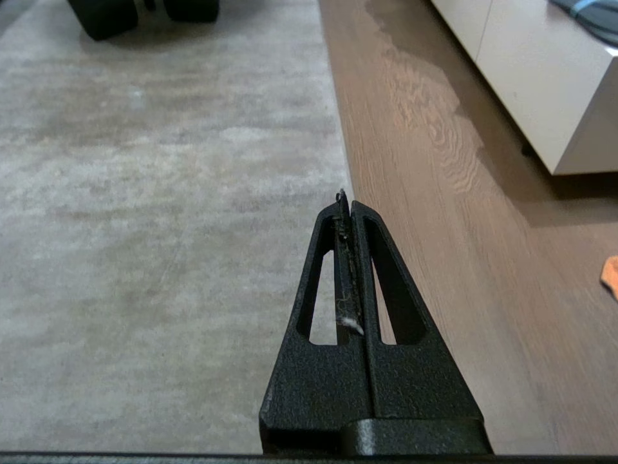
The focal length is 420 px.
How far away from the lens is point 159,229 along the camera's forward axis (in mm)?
1059

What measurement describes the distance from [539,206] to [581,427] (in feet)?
1.85

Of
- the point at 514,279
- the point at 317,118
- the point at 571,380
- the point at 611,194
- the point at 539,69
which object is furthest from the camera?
the point at 317,118

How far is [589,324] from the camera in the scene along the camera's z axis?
0.85 metres

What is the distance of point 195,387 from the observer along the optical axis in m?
0.79

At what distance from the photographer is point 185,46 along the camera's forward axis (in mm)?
1742

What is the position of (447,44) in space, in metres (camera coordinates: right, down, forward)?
(0.571, -0.770, 1.721)

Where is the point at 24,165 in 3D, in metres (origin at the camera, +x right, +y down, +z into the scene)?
(-0.845, -0.198, 1.244)

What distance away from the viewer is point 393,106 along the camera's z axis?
142.4 centimetres

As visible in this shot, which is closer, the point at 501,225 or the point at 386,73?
the point at 501,225

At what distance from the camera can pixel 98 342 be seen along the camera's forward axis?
0.86 m

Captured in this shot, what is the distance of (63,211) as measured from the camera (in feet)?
3.65

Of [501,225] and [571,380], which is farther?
[501,225]

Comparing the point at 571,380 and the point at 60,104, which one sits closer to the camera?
the point at 571,380

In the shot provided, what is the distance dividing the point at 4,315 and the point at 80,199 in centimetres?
36.1

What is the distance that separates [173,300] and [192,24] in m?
1.47

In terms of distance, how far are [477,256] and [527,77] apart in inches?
19.50

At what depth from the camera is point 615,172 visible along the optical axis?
1170 millimetres

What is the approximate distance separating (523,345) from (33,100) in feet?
5.58

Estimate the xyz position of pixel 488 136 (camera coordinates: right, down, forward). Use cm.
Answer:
(55.8, -29.7, 129.5)

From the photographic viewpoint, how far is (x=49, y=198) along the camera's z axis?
1.14m

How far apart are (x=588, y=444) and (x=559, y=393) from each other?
0.09m

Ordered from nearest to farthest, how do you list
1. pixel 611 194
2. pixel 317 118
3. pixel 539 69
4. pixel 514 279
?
pixel 514 279
pixel 539 69
pixel 611 194
pixel 317 118
